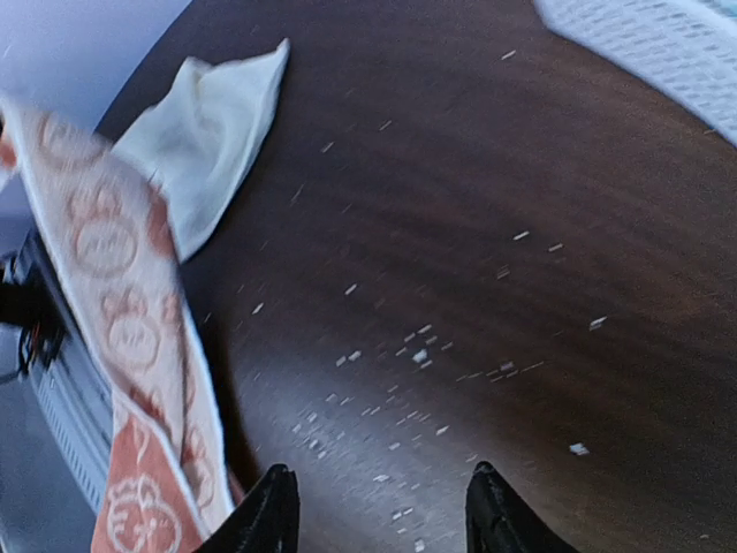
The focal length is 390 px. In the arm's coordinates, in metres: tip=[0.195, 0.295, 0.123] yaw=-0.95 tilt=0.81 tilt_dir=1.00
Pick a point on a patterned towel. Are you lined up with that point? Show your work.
Patterned towel: at (100, 213)
Spot straight below the gripper: (458, 438)
Offset right in the image ~ -0.203 m
Offset up in the image ~ 0.132 m
Image right, in the arm's axes = (cos(yaw), sin(yaw)) = (cos(-0.95), sin(-0.95)) = (0.582, -0.813)
Image up, in the arm's axes = (-sin(yaw), cos(yaw)) = (0.813, 0.582)
Move = offset right * image right + offset up * image up = -0.203 * (0.582, -0.813) + 0.132 * (0.813, 0.582) = (-0.011, 0.242) m
Target = tip + move = (0.195, 0.295) + (-0.011, 0.242) = (0.184, 0.537) m
Length of the move = sqrt((-0.011)**2 + 0.242**2) = 0.242 m
Lined up (within 0.02 m)? 0.242 >= 0.02, so no
